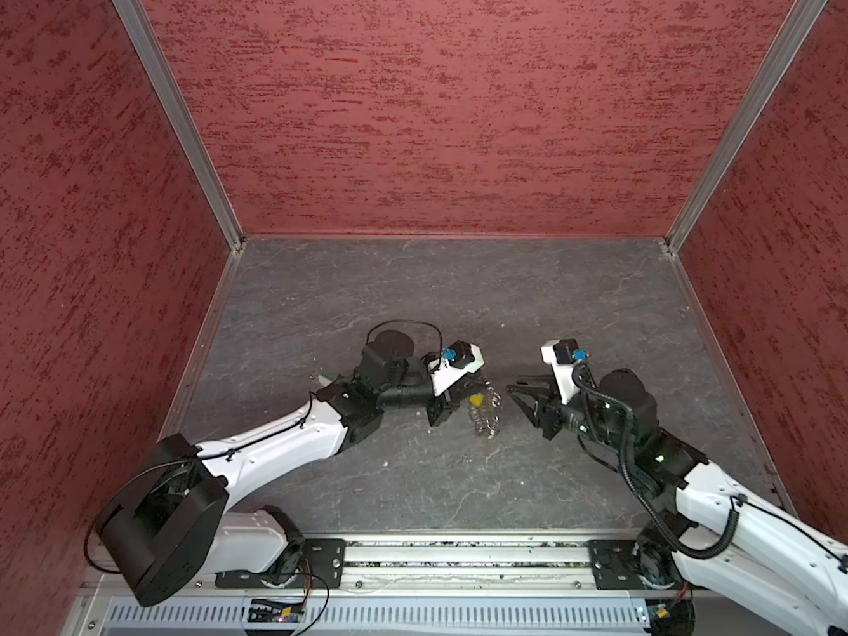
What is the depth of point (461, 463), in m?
0.863
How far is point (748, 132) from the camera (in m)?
0.999
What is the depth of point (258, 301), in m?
1.107
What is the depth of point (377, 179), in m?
1.123
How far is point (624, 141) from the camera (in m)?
1.044
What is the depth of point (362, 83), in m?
0.935
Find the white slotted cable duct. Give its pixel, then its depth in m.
(205, 617), 0.711 m
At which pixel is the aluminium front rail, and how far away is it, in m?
(560, 567), 0.764 m
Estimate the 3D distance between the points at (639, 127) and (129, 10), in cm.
102.9
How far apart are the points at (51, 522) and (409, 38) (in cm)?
97.8
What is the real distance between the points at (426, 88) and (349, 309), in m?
0.518
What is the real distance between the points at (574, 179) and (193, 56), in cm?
86.8
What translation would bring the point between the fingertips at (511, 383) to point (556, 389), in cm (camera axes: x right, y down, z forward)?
5.3, -1.1, -8.7
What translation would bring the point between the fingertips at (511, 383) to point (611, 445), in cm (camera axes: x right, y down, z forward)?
11.9, 5.8, -12.8
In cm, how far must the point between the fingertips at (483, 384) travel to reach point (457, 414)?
18.6
